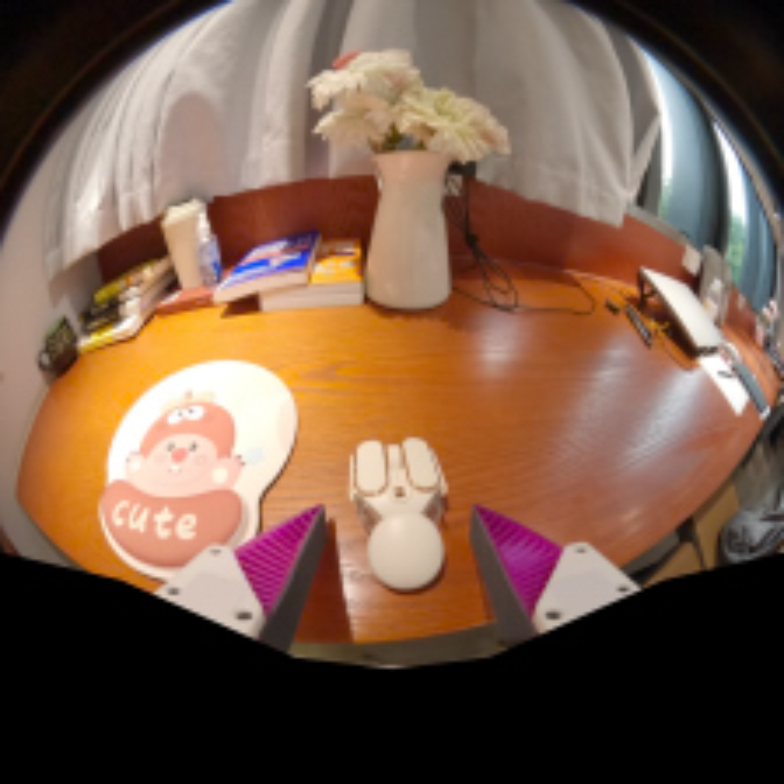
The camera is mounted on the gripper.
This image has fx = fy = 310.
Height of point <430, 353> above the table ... 0 inches
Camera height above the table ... 8 inches
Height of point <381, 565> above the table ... 1 inch
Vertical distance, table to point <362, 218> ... 3 inches
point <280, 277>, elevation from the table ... 2 inches
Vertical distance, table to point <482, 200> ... 5 inches
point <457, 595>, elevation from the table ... 0 inches
